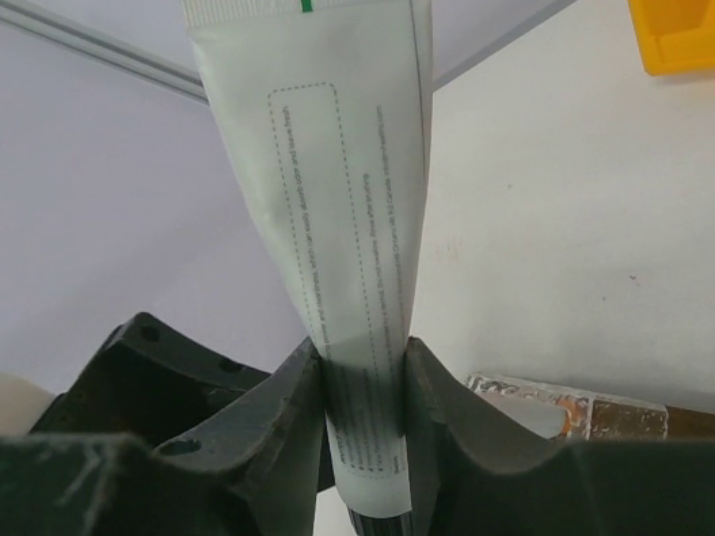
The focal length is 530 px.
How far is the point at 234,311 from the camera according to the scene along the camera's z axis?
81.1cm

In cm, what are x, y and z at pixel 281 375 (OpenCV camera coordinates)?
(-1.6, 2.3, 11.2)

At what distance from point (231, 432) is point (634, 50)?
0.493 meters

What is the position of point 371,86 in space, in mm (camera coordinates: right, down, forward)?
(2, -31, 91)

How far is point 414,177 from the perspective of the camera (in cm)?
10.2

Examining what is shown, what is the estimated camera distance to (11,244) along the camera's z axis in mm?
669

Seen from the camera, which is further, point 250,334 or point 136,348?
point 250,334

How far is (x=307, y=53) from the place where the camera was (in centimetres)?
8.8

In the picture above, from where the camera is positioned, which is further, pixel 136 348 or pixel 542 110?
pixel 542 110

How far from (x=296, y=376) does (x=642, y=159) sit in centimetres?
40.3

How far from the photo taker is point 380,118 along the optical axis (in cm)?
9.4

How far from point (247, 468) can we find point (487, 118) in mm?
588

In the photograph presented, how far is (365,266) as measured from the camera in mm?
108

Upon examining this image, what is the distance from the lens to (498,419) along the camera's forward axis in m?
0.087

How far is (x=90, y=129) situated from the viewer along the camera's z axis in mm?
738

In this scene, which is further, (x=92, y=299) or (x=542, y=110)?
(x=92, y=299)

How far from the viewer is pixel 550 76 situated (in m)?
0.525

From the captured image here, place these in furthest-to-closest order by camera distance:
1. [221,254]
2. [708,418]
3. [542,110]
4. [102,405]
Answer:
[221,254] > [542,110] > [708,418] > [102,405]

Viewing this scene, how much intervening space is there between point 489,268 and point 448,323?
0.253ft

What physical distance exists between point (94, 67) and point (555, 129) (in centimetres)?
62.9

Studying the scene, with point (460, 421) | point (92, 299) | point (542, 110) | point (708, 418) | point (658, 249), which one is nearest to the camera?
point (460, 421)

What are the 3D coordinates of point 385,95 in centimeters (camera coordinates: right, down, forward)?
(0.5, -3.0, 9.3)

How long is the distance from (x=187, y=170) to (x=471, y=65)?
0.434 meters
